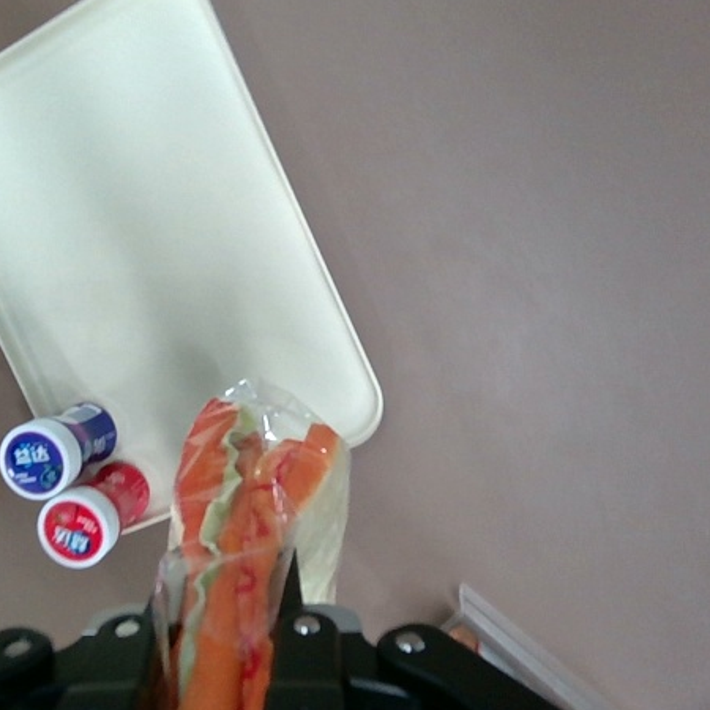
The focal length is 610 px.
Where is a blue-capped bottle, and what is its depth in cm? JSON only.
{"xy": [46, 452], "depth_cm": 41.7}
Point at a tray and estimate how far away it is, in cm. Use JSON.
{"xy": [100, 168], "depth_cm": 46.8}
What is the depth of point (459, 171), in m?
0.428
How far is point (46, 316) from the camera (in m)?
0.493
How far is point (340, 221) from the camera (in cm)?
44.6
